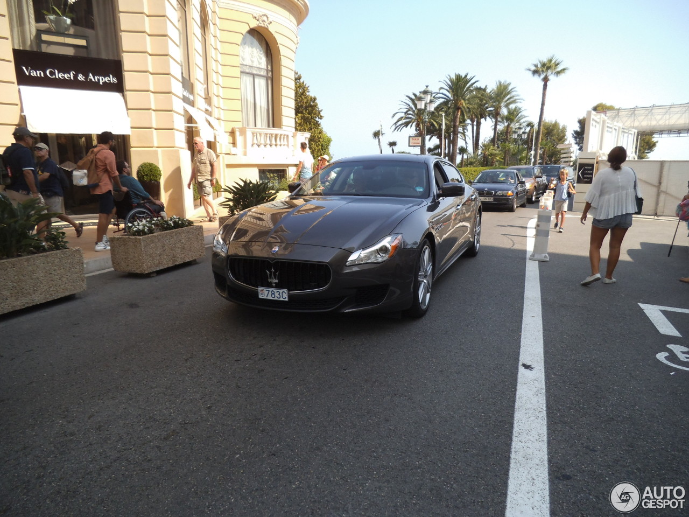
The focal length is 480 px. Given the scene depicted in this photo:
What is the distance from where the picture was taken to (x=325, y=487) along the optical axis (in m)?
2.18

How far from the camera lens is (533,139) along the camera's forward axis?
7794 cm

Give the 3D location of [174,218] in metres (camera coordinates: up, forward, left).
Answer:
(0.61, 7.39, 2.64)

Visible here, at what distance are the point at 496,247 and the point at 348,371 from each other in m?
6.24

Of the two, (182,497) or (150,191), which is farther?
(150,191)

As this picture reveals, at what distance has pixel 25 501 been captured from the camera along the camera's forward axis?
2.11 meters

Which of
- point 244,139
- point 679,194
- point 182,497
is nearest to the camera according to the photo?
point 182,497

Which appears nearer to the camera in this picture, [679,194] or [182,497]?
[182,497]

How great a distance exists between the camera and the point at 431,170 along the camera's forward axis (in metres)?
5.72

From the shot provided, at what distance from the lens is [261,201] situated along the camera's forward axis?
9.70 m

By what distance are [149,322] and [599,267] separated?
20.9ft

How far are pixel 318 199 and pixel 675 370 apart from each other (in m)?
3.58

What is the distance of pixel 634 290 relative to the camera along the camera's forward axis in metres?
5.88

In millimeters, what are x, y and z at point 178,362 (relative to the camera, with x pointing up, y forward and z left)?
(-787, 3594, 1255)

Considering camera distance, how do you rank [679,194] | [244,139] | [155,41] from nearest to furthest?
[155,41] → [679,194] → [244,139]

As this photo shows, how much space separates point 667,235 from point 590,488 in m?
11.3

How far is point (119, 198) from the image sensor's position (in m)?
8.59

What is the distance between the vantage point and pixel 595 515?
2027 mm

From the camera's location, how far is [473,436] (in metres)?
2.60

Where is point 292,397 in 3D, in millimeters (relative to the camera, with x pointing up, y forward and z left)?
(-885, 3035, 335)

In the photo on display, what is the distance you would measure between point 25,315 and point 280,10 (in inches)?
783

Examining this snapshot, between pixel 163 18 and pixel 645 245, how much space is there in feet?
40.5

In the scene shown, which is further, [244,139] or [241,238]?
[244,139]
